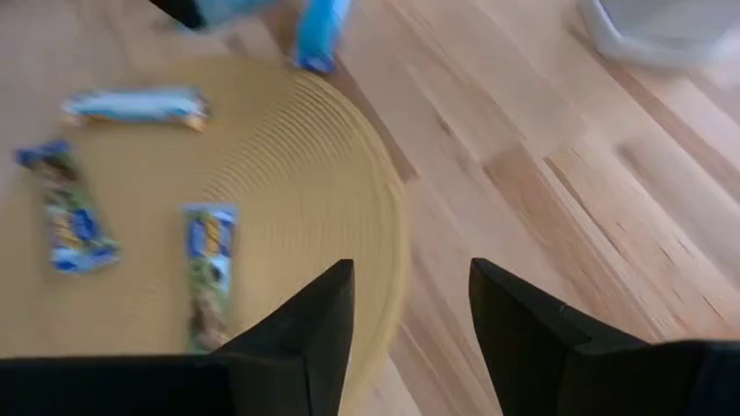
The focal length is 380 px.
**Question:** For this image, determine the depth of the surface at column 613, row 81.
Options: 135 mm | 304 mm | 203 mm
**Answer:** 304 mm

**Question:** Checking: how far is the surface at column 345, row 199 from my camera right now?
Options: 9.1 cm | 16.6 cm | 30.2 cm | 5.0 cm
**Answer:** 30.2 cm

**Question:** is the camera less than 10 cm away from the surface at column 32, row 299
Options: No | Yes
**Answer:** No

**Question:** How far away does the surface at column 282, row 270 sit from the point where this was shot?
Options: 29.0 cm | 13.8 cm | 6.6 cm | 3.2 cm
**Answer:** 29.0 cm

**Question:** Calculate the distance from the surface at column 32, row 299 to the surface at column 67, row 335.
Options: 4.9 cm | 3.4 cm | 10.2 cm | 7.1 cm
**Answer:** 4.9 cm

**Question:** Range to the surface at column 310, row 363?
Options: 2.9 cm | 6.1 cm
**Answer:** 6.1 cm

